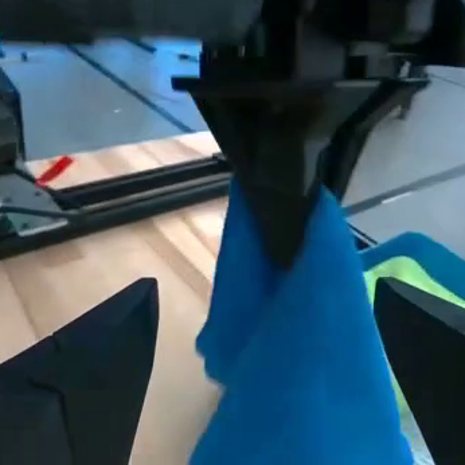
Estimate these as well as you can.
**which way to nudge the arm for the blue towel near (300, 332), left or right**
For the blue towel near (300, 332), it's right.

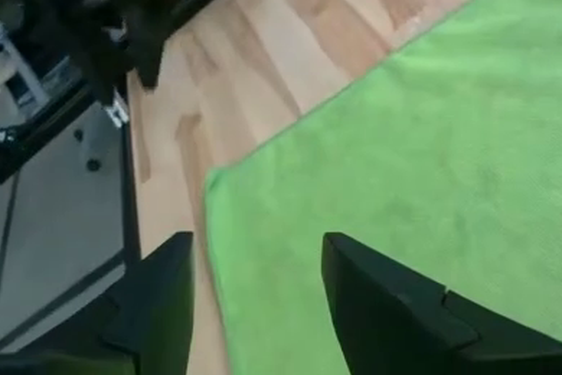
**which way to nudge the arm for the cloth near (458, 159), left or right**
For the cloth near (458, 159), it's right.

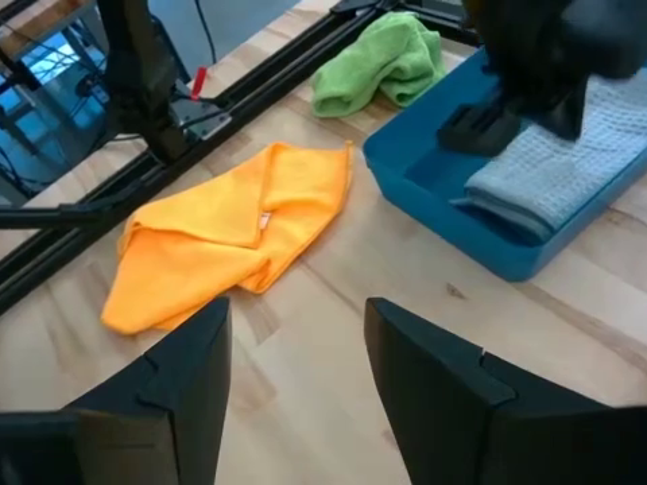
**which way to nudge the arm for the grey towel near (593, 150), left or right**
For the grey towel near (593, 150), it's right.

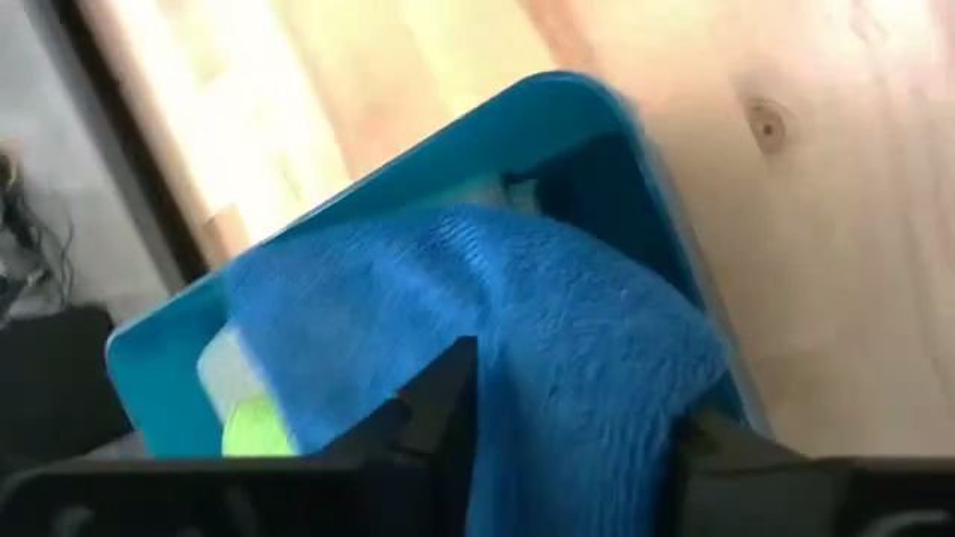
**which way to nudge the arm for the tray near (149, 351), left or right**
For the tray near (149, 351), it's left.

